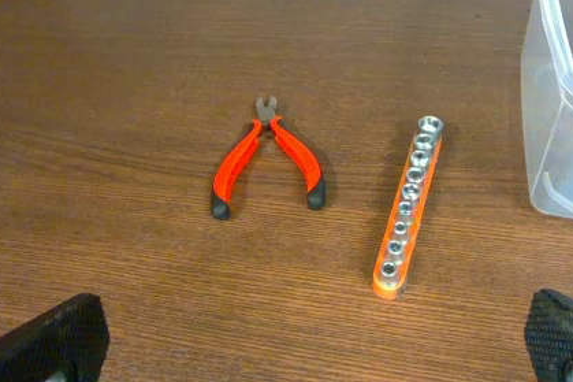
- How far ahead along the tool axis is the pliers from the TCP?
(A) 3.3 in (B) 2.0 in (C) 5.4 in (D) 9.0 in
- D
- left or right to line up w/ the pliers?
(A) left (B) right
- A
